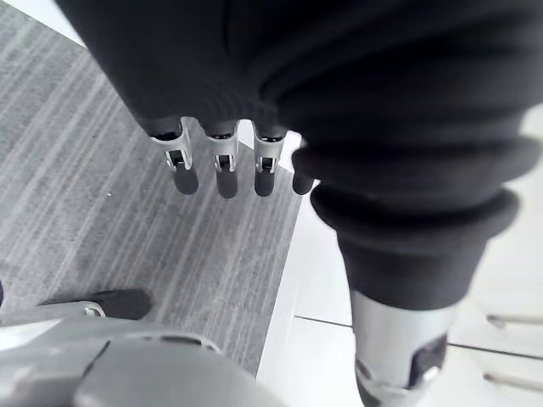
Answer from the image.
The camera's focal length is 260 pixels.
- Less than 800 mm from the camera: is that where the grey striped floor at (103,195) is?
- yes
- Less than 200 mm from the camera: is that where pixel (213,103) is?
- yes
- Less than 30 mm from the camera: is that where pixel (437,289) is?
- no
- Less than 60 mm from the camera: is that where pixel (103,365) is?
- no
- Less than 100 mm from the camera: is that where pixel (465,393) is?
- no
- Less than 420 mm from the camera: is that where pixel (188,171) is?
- yes
